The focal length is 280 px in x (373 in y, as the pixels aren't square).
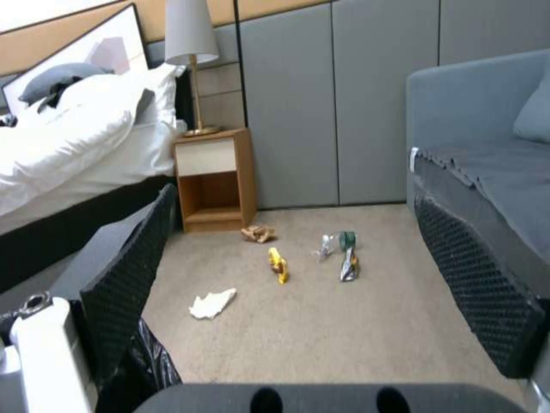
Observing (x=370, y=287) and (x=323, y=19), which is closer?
(x=370, y=287)

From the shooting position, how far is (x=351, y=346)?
0.766m

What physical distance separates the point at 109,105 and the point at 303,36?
105.3 centimetres

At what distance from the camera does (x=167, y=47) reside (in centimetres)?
154.5

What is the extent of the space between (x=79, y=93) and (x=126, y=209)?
1.506ft

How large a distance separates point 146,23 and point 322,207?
1.429 m

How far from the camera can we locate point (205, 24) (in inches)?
61.39

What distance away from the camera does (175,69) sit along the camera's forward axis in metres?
1.755

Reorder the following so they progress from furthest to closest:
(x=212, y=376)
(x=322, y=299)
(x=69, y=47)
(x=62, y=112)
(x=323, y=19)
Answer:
(x=69, y=47) → (x=323, y=19) → (x=62, y=112) → (x=322, y=299) → (x=212, y=376)

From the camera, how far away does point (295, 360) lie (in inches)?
29.35

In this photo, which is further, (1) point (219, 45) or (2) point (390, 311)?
(1) point (219, 45)

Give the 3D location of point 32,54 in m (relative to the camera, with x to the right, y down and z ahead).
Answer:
(-1.758, -0.826, 2.024)

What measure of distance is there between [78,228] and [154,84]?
32.51 inches

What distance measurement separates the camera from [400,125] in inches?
63.30

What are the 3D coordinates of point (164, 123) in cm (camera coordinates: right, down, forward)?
(-62.2, -34.8, 156.8)

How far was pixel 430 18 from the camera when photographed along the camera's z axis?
1.466 m

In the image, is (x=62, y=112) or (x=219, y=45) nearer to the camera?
(x=62, y=112)

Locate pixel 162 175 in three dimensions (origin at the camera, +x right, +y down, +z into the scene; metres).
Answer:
(-0.633, -0.129, 1.581)

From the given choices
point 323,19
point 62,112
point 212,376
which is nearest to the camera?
point 212,376

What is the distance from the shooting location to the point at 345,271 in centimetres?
108.3

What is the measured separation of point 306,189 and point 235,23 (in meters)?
0.874

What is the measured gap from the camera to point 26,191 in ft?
2.780

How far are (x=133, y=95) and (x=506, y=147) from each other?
163.6 centimetres
